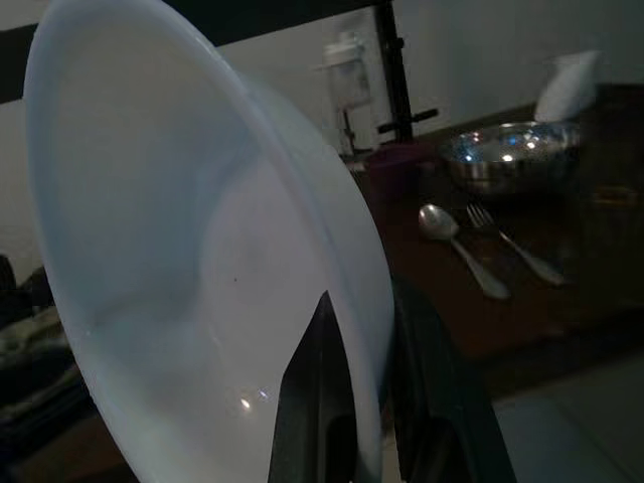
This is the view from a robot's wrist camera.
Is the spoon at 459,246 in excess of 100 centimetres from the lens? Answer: Nope
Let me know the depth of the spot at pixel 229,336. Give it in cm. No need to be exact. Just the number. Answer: 15
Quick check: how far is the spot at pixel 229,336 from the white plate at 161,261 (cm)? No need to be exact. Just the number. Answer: 4
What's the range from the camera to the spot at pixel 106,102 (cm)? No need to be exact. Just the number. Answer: 12
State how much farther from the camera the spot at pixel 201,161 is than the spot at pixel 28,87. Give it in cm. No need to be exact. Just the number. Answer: 3
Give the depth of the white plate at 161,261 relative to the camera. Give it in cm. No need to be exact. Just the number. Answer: 17
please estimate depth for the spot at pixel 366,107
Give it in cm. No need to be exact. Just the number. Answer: 75
